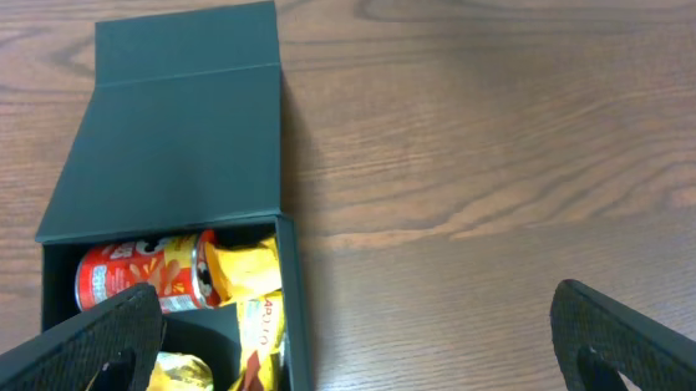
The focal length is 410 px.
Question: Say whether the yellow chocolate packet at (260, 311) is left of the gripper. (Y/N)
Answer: Y.

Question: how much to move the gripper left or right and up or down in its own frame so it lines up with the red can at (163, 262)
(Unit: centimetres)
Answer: 15 cm to the left; 14 cm down.

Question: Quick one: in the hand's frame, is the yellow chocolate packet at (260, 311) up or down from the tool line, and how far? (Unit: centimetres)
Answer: 20 cm down.

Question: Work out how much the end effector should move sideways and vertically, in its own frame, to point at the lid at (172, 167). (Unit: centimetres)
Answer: 16 cm to the left; 8 cm down.

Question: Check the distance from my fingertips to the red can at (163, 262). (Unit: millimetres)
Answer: 285 mm.

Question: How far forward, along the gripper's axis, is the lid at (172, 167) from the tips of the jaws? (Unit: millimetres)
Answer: 253 mm.

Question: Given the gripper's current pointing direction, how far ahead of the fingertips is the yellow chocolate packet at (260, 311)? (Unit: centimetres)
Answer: 21 cm.

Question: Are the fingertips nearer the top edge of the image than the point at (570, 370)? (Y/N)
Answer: Y.

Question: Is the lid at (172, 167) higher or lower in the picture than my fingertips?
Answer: Higher.

